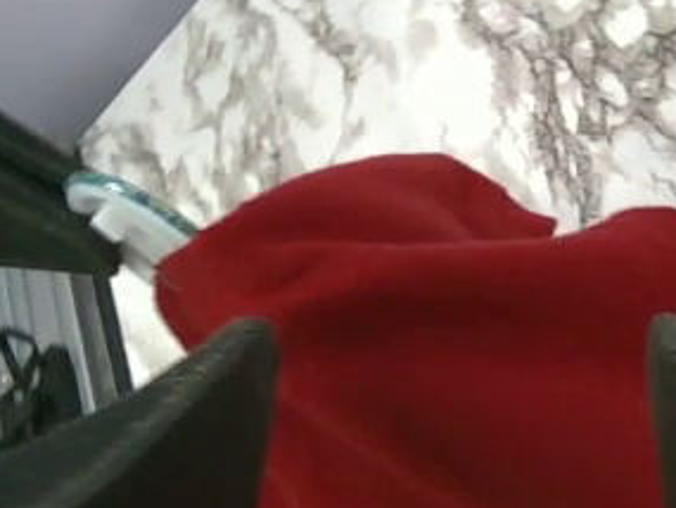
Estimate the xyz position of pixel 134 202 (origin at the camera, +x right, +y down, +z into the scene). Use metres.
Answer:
(-0.038, -0.010, 0.184)

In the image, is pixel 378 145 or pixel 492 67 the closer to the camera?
pixel 492 67

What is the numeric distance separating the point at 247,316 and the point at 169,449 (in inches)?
1.91

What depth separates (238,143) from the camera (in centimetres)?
59.0

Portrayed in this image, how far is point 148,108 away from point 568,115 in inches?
14.05

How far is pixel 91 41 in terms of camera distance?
28.16 inches

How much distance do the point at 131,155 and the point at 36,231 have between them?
0.50 meters

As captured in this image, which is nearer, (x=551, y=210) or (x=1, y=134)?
(x=1, y=134)

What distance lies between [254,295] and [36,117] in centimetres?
62.7

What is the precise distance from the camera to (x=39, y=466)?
94 mm

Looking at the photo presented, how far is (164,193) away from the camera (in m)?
0.63

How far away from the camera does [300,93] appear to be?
56.1 centimetres

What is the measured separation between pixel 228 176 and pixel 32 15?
0.21 meters

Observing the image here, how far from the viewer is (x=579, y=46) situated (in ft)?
1.38

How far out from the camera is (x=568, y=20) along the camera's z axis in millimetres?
428

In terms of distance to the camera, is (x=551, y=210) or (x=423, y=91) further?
(x=423, y=91)

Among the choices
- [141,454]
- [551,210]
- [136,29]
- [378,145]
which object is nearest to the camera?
[141,454]

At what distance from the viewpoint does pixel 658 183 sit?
0.37m

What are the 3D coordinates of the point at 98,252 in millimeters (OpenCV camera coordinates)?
(-45, 0, 188)

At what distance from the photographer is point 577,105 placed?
411 millimetres

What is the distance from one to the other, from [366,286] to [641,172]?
0.790 ft

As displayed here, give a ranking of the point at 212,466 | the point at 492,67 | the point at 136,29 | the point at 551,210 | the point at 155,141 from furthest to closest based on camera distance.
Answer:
the point at 136,29, the point at 155,141, the point at 492,67, the point at 551,210, the point at 212,466

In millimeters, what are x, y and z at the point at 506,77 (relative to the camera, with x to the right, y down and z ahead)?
(82, -86, 447)
